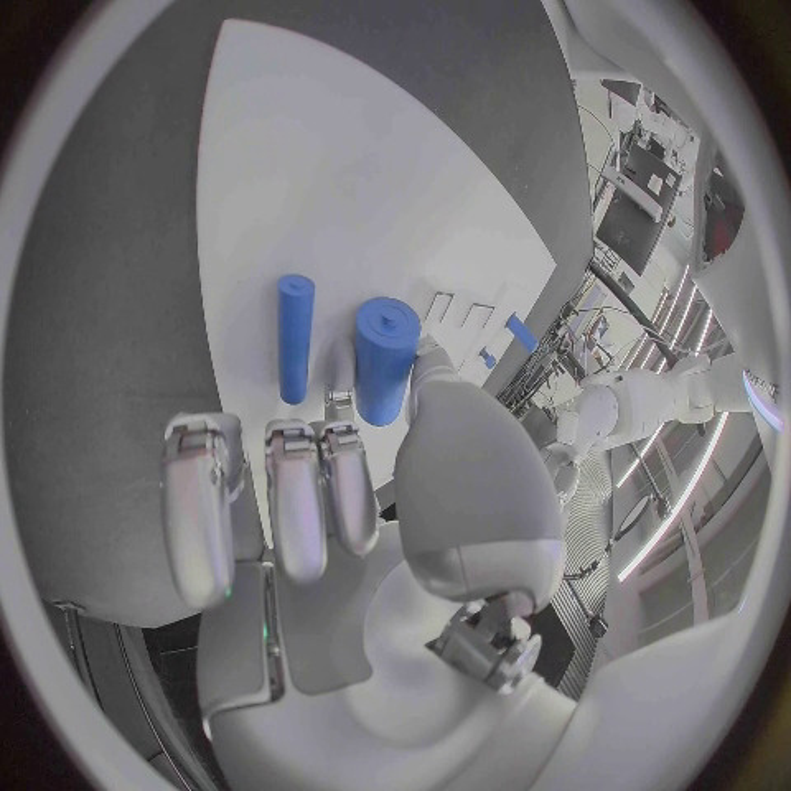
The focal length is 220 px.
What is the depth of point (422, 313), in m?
0.143
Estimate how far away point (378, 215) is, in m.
0.084
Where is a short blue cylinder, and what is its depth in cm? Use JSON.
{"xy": [295, 292], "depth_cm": 7.5}
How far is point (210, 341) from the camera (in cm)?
7.3
